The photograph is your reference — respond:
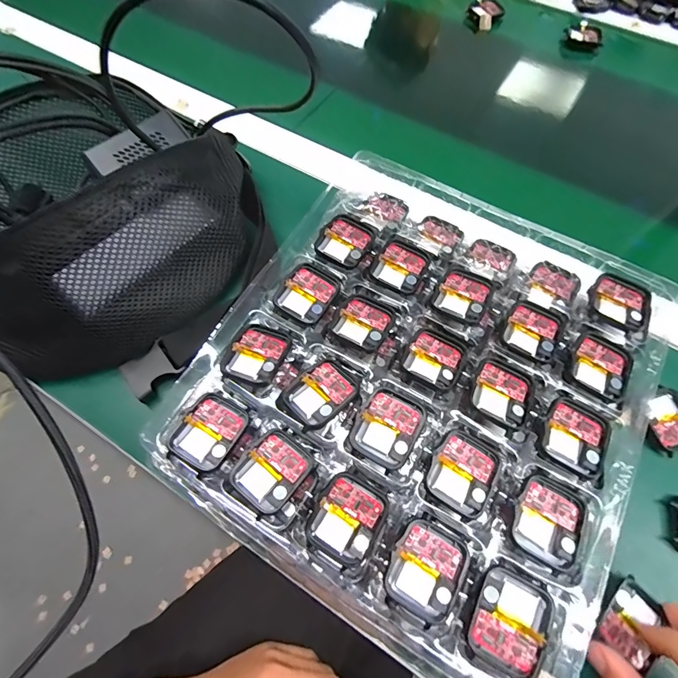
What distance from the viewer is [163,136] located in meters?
0.303

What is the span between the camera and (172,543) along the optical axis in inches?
36.20

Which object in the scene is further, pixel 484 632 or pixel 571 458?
pixel 571 458

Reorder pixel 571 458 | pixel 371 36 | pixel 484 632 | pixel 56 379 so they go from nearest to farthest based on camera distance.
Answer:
1. pixel 484 632
2. pixel 571 458
3. pixel 56 379
4. pixel 371 36

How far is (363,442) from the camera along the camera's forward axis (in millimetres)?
235

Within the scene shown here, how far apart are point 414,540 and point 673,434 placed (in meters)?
0.215

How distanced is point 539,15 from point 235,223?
0.607m

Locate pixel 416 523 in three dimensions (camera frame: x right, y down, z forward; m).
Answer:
(0.044, 0.104, 0.216)

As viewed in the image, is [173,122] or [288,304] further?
[173,122]

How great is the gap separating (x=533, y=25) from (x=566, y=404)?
0.641 metres

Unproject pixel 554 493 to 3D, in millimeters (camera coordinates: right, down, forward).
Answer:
(125, 90, 223)

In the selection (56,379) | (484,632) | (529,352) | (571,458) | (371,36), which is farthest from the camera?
(371,36)

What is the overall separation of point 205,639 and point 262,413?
23.6 cm

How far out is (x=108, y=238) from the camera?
10.13 inches

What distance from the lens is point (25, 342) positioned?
279 mm

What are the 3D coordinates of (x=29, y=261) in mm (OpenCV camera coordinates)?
(-197, -49, 244)

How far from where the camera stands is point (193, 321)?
31.6cm

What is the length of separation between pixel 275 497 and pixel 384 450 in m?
0.069

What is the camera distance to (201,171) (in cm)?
29.5

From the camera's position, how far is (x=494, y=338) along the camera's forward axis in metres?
0.267

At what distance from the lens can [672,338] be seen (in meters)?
0.321

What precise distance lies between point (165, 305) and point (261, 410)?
0.127m

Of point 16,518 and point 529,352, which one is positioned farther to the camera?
point 16,518
